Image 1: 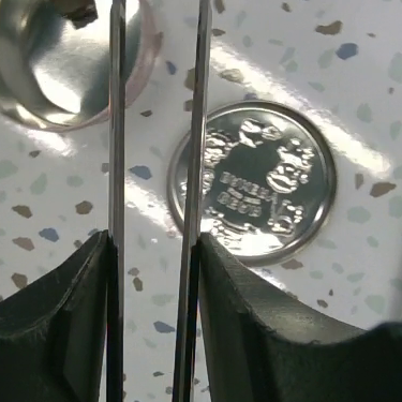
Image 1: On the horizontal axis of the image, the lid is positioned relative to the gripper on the right.
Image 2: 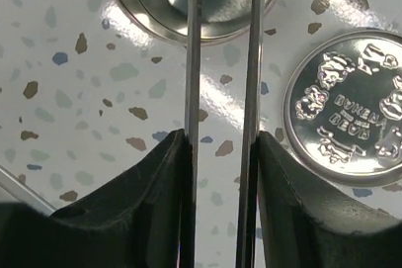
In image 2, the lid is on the right.
